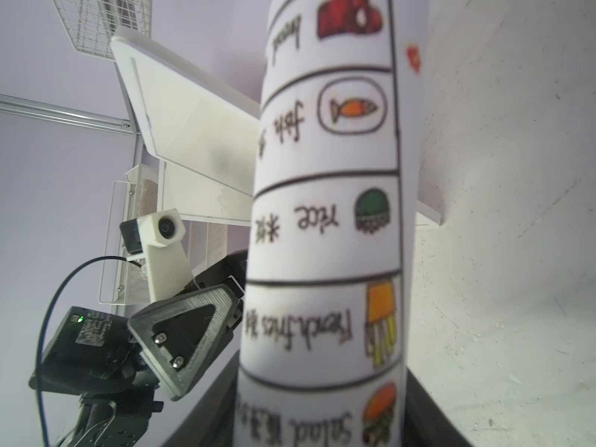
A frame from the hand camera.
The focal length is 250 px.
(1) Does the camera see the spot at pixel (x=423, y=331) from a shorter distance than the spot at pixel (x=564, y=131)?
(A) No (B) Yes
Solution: A
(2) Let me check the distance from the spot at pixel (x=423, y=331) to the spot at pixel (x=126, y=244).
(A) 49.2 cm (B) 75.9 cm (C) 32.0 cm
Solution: C
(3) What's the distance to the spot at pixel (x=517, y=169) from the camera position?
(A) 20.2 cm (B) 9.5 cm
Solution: A
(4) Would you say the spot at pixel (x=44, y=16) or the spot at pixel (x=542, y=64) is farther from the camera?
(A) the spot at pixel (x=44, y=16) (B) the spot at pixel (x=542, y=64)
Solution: A
